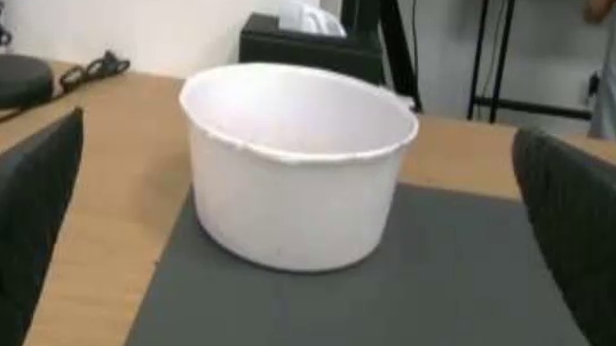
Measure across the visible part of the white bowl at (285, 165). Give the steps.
Actual span ≈ 18.6 cm
Opposite edges: (188, 139), (393, 195)
Span in pixels = √((393 − 188)² + (195 − 139)²) = 213 px
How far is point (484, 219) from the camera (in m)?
0.59
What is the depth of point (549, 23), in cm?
279.4
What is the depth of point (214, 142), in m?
0.47
